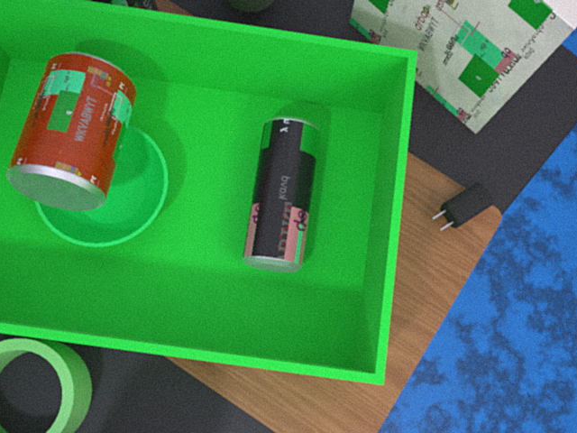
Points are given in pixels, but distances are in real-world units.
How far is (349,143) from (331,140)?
0.018m

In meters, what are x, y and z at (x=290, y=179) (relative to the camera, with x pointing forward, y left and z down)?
(0.513, -0.002, -0.032)

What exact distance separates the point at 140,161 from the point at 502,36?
33.3 centimetres

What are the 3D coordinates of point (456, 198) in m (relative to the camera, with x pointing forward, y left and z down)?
(0.545, -0.156, -0.017)

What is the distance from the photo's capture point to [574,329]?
122.5 cm

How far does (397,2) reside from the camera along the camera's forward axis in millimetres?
520

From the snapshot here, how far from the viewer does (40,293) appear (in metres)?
0.538

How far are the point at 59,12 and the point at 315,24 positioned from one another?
0.812ft

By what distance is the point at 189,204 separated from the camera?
1.835 ft

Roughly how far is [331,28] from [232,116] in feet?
0.463

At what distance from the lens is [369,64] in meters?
0.491

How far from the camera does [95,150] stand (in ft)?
1.496

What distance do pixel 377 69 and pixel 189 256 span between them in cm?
23.7

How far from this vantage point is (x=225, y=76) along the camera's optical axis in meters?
0.553

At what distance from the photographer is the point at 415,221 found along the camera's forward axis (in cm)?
56.4

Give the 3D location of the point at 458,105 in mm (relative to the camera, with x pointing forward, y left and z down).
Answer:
(570, -165, -108)

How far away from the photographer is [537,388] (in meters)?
1.197
